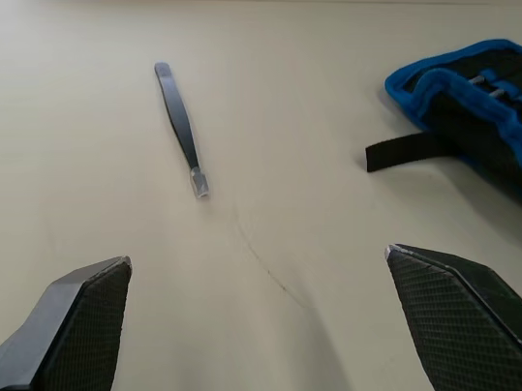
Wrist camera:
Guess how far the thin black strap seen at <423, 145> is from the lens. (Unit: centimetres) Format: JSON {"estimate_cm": 20.8}
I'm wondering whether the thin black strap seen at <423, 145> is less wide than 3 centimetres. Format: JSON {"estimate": true}
